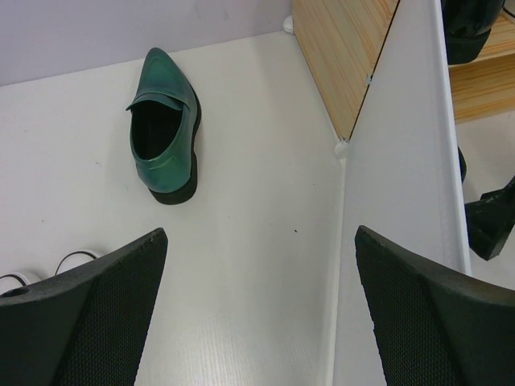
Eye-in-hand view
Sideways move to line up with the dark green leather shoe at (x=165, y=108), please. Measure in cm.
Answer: Left by 14.9cm.
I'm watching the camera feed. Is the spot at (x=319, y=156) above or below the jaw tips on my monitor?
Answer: Above.
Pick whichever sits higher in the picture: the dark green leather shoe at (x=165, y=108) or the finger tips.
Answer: The dark green leather shoe at (x=165, y=108).
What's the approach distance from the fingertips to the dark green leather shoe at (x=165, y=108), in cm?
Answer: 33.4cm.
